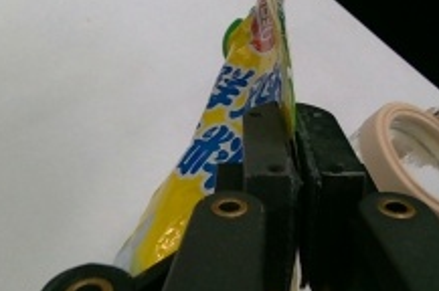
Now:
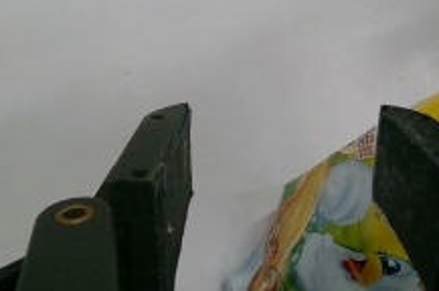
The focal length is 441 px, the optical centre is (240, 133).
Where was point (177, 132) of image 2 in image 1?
on the gripper
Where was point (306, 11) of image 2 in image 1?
[103, 138]
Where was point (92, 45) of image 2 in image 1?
out of view
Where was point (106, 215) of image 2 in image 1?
on the gripper
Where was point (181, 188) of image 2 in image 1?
on the gripper
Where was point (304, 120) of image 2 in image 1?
out of view
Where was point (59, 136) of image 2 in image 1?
out of view
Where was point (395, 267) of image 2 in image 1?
out of view
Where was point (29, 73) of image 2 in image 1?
out of view
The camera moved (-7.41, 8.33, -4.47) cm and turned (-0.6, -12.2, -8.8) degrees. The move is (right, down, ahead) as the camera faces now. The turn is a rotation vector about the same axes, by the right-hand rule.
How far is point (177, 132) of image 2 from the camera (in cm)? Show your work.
In image 1: it moves with the camera, so can't triangulate
Estimated depth ≈ 9.3 cm
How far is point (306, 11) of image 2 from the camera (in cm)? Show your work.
In image 1: (103, 138)
Lens distortion: small
With the camera's turn undone = (103, 138) rotated by (0.6, 12.2, 8.8) degrees = (202, 120)
Disparity in y = 120 - 11 = 109 px
Pixels from centre = 120 - 133 = -13 px
Depth = (focal length × move down - pixels from centre × move ahead) / disparity = (441 × 8.33 - (-13) × (-4.47)) / 109 = (3673.53 - 58.11) / 109 = 3615.42 / 109 = 33.2 cm
